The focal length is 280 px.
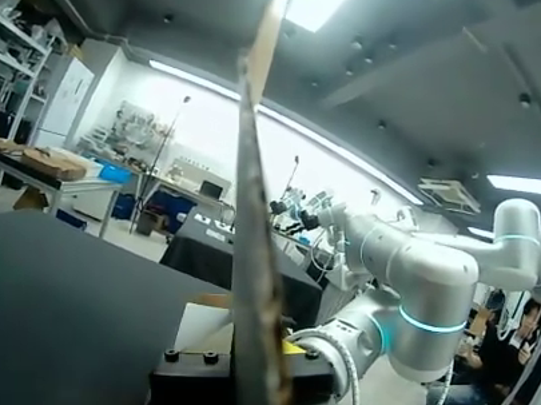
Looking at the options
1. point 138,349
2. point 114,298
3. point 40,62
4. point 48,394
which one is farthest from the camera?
point 40,62

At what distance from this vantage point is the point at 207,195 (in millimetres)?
4471

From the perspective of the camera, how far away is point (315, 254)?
3.729m

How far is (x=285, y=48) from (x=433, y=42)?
2340 mm

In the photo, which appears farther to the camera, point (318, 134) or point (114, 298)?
point (318, 134)

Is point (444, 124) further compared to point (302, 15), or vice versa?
point (444, 124)

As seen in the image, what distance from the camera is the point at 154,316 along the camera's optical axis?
422mm

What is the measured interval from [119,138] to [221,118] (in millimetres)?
1775

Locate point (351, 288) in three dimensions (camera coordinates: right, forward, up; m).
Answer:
(0.584, 1.861, -0.589)

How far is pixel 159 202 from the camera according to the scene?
4.061 m

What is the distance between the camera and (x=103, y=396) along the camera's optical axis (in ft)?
0.665

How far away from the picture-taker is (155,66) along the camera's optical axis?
400.4 centimetres

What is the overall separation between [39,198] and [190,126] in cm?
331.4

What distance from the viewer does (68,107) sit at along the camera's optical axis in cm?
304.7

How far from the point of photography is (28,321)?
231mm

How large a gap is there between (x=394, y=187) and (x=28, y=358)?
590.8 cm

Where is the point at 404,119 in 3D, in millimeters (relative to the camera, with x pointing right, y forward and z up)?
(2193, 4096, 1376)

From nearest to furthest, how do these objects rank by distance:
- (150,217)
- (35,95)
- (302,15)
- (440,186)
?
(302,15)
(35,95)
(150,217)
(440,186)

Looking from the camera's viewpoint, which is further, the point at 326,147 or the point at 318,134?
the point at 326,147

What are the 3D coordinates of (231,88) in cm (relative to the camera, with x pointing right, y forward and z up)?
(-56.9, 414.0, 179.5)

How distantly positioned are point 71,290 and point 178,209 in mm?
3935

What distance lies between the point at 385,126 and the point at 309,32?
2340mm

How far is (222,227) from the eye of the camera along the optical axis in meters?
1.694
